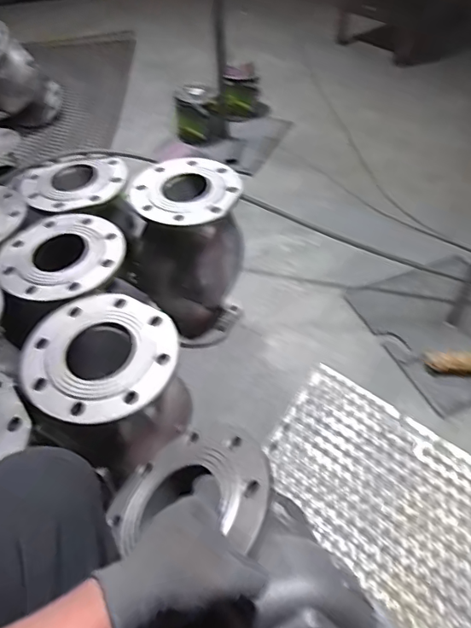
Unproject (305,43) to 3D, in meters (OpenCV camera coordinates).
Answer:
(0.282, -1.093, 1.956)

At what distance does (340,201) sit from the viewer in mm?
1566

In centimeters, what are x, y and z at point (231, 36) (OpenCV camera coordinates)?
(-1.2, -104.2, 179.2)

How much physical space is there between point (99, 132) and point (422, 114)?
1127mm

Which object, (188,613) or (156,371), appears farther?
(156,371)

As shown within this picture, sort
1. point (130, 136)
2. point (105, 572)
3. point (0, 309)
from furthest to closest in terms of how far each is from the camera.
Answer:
point (130, 136) > point (0, 309) > point (105, 572)

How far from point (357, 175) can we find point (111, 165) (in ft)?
2.926

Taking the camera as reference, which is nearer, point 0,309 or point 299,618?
point 299,618

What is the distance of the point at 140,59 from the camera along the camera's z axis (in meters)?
2.117

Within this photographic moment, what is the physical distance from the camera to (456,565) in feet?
2.861

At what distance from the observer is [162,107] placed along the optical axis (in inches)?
75.45

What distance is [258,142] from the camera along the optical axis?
69.61 inches

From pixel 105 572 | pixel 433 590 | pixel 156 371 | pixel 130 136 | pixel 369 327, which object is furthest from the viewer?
pixel 130 136

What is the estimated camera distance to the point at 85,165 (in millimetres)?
986

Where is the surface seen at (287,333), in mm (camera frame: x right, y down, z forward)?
(115, 39, 1185)

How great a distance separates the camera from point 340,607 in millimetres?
557

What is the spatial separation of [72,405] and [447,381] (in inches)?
30.61

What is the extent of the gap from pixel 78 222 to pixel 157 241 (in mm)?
180

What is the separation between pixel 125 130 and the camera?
70.41 inches

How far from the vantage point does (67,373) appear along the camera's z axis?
2.254 feet

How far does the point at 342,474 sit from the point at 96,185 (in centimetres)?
69.6

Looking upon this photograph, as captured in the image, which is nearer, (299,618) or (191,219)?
(299,618)

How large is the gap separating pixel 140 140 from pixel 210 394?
1.107 metres
